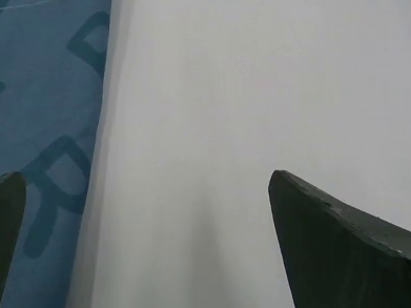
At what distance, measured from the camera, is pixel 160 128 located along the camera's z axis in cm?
25.6

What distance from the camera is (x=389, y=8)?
1.114 feet

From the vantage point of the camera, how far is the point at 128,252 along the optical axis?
216 millimetres

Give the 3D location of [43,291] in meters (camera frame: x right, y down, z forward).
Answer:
(-0.078, 0.066, 0.194)

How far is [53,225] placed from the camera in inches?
8.37

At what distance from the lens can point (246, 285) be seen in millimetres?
216

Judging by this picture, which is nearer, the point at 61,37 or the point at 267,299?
the point at 267,299

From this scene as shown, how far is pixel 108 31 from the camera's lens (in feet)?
0.882

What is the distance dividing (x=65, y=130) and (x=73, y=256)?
75 mm

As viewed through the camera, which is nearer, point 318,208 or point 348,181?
point 318,208

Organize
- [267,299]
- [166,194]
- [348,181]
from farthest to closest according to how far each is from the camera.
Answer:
[348,181], [166,194], [267,299]

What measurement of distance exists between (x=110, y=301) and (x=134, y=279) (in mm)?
16

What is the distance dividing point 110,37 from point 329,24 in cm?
16.8

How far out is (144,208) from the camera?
228mm

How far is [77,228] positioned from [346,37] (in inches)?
9.34

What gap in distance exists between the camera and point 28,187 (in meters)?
0.219

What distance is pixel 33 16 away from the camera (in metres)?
0.281

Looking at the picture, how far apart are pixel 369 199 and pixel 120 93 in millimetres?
164

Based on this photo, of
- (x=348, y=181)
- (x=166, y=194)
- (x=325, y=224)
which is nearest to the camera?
(x=325, y=224)

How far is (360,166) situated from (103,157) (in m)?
0.155

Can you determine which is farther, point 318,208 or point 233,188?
point 233,188

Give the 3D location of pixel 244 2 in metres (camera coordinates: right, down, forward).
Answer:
(0.031, -0.120, 0.326)

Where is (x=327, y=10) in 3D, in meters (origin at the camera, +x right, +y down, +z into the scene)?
(0.096, -0.114, 0.332)
